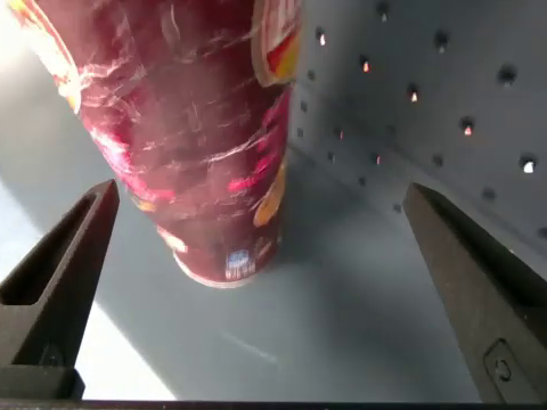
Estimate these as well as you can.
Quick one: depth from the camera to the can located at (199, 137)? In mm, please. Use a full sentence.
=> The can located at (199, 137) is at a depth of 95 mm.
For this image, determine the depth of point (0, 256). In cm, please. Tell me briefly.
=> Point (0, 256) sits 22.4 cm from the camera.
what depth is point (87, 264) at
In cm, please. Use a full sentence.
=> From where the picture was taken, point (87, 264) is about 9.2 cm away.
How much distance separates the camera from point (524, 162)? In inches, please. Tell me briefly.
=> Along the camera's viewing axis, point (524, 162) is 5.8 in out.
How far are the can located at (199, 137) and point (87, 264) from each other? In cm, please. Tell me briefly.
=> Straight-line distance, the can located at (199, 137) to point (87, 264): 4.4 cm.
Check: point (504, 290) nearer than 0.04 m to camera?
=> nope
